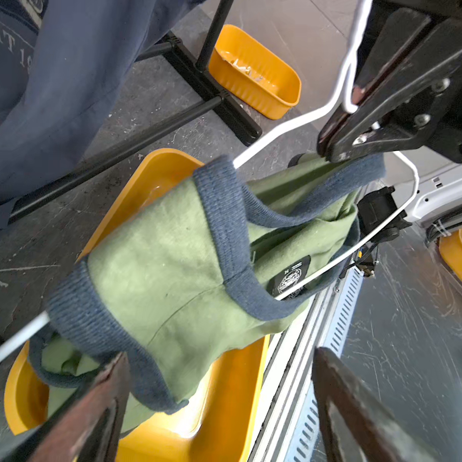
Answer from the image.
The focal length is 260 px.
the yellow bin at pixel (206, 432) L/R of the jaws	left
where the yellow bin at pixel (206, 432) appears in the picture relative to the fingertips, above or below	below
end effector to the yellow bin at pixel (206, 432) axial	111 millimeters
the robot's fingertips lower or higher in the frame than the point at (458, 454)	higher
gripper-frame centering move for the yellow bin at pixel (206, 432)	17 millimeters left and 271 millimeters down
